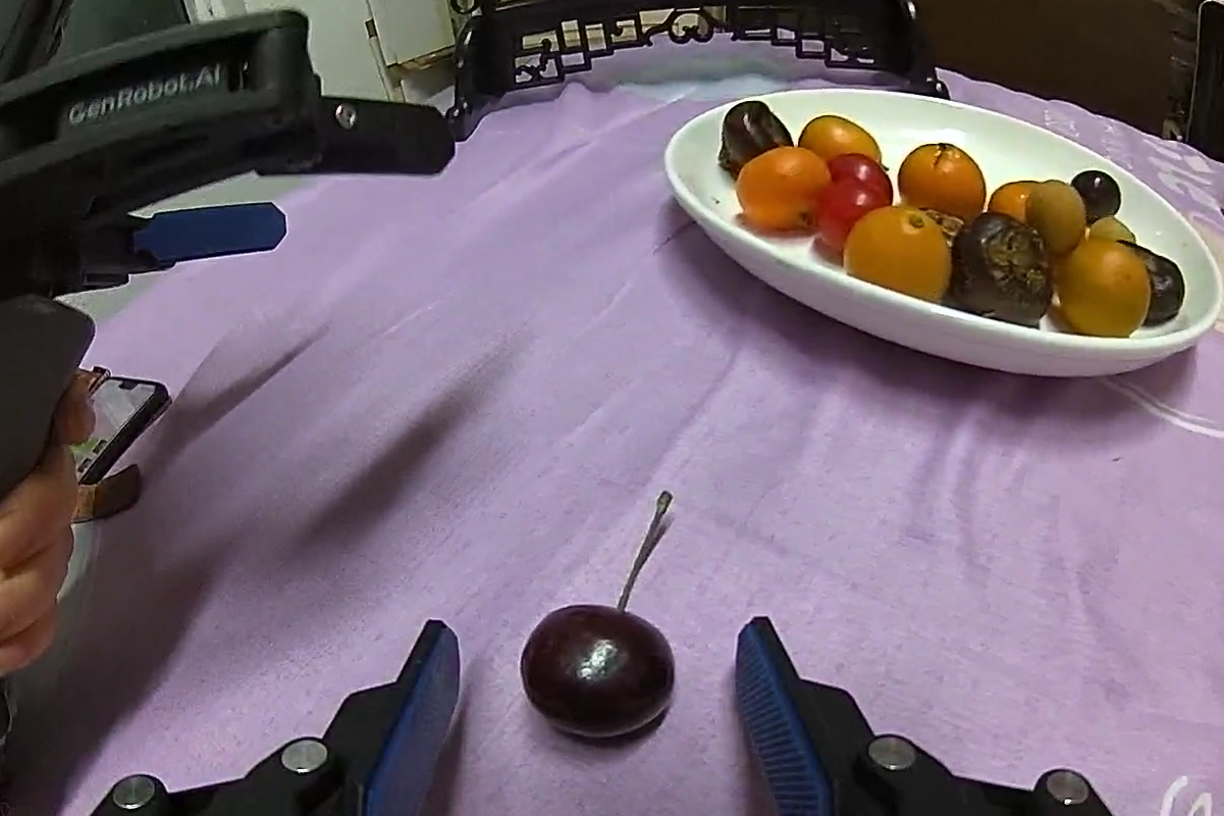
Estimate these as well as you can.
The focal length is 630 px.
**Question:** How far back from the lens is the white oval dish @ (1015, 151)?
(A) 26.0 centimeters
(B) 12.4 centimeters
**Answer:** (A)

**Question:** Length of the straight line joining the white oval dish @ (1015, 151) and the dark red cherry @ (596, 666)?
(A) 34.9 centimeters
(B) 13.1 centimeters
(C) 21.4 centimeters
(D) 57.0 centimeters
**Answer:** (A)

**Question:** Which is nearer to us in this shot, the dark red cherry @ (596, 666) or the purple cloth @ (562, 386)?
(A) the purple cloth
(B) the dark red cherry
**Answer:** (B)

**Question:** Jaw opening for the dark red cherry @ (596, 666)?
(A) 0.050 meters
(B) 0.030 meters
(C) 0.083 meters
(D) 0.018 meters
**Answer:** (B)

